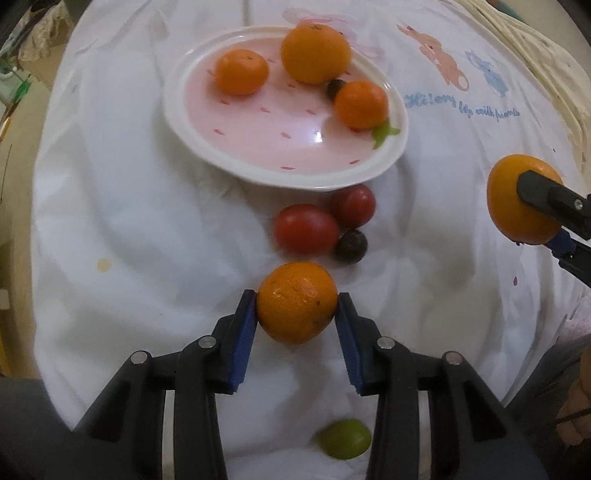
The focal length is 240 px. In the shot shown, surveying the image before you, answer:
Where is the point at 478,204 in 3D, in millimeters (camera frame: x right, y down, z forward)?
(176, -34, 174)

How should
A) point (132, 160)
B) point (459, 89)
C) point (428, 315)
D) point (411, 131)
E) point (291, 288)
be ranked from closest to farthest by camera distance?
point (291, 288) < point (132, 160) < point (428, 315) < point (411, 131) < point (459, 89)

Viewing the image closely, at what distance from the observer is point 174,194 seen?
134 mm

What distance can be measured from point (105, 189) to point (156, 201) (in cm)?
4.1

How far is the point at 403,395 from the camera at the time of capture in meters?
0.051

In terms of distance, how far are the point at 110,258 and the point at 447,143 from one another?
291 millimetres

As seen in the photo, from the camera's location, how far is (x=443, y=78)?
0.209 m

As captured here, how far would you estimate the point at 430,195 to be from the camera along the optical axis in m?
0.169

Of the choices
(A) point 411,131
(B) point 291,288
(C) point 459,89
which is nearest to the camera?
(B) point 291,288

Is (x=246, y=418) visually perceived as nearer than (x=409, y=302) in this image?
Yes

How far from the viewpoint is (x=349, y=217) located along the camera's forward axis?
0.467 ft

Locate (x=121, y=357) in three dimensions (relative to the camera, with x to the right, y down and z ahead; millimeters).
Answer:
(-107, 72, 101)

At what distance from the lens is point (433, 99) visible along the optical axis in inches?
7.41

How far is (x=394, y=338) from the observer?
142 mm

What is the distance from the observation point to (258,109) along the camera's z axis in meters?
0.167

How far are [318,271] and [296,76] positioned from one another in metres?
0.169

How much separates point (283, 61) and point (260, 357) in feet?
0.750

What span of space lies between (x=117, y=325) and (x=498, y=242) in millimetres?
320

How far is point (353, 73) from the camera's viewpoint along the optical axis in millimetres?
186

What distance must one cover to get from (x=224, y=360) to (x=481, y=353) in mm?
206

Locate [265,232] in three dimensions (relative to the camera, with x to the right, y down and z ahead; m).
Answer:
(-0.019, -0.004, 0.144)

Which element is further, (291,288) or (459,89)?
(459,89)

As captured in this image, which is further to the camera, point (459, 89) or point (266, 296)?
point (459, 89)
